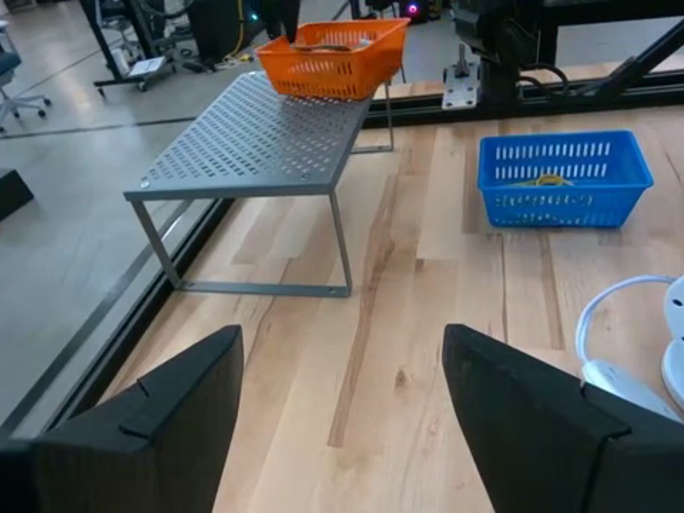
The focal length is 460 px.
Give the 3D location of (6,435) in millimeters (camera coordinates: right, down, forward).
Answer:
(-1134, 605, 1453)

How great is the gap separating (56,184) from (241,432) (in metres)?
3.17

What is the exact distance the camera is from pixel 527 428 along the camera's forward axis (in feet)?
0.25

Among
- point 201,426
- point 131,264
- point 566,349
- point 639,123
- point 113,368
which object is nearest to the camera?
point 201,426

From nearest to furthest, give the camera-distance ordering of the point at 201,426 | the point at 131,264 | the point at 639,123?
the point at 201,426 → the point at 639,123 → the point at 131,264

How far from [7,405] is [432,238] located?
68.92 inches

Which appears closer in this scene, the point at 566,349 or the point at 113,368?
the point at 566,349

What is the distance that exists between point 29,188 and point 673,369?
3.47 metres

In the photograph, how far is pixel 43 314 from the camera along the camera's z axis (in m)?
1.91

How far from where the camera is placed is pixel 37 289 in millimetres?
2054

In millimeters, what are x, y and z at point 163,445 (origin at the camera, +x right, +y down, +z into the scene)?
(-24, 25, 58)

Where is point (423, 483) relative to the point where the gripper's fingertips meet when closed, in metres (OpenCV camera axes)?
(0.055, 0.136, 0.210)

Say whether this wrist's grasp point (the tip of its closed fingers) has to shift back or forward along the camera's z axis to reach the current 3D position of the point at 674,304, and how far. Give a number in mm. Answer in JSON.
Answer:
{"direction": "forward", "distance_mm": 169}

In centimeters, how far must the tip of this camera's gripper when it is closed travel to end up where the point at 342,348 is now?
31.9

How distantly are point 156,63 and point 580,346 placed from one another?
4.44 metres

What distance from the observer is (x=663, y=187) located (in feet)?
1.72

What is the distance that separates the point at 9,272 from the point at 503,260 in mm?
2530

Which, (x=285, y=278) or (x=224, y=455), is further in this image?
(x=285, y=278)

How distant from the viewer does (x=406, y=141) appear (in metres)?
0.70

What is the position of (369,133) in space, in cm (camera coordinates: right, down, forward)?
(4.3, -19.7, 74.5)

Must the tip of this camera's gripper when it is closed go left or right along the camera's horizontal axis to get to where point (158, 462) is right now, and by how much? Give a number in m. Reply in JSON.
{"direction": "left", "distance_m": 0.025}

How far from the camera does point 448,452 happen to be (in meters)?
0.33

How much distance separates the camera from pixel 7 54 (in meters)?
3.44

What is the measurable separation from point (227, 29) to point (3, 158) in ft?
6.84

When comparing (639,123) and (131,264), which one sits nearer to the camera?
(639,123)

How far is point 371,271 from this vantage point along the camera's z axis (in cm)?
49.6

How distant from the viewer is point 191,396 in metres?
0.07
